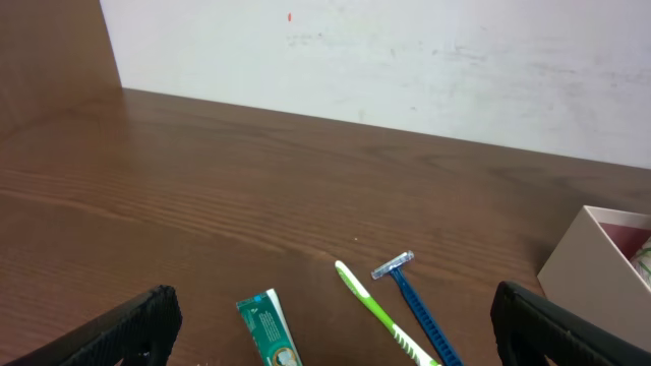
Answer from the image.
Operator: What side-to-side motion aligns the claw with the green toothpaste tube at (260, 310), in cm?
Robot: 5.3 centimetres to the left.
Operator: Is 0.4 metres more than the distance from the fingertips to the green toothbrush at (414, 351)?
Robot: Yes.
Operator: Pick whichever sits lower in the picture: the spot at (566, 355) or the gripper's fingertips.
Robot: The spot at (566, 355).
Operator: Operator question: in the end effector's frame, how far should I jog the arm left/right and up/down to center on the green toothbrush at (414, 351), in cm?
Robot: 6.5 centimetres to the right, 14.8 centimetres down.
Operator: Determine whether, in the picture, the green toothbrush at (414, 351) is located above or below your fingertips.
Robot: Below.
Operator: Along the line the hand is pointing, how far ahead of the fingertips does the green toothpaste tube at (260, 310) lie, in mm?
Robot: 121 millimetres.
